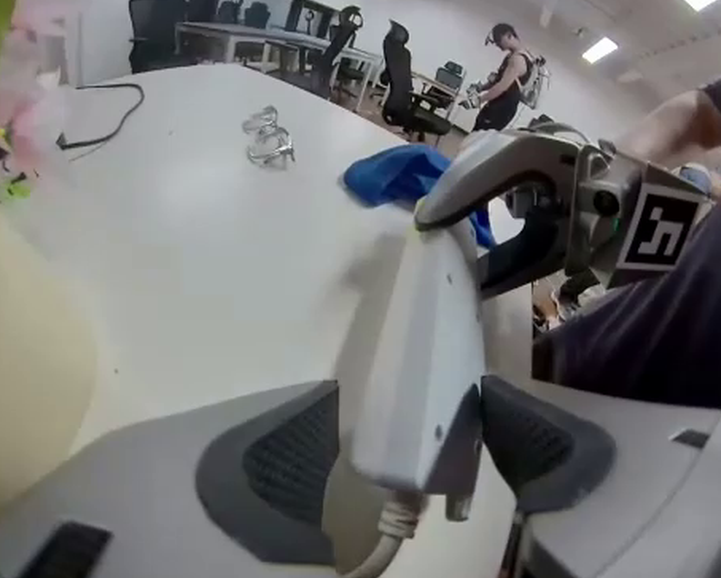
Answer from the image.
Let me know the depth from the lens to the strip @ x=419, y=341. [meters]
Approximately 0.105 meters.

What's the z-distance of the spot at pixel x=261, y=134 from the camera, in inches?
Roughly 9.8 inches.

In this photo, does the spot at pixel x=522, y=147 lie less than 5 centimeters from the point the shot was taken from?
no

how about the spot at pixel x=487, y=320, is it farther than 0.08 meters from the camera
yes

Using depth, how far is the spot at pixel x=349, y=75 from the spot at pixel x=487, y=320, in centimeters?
Approximately 354.7 centimeters.

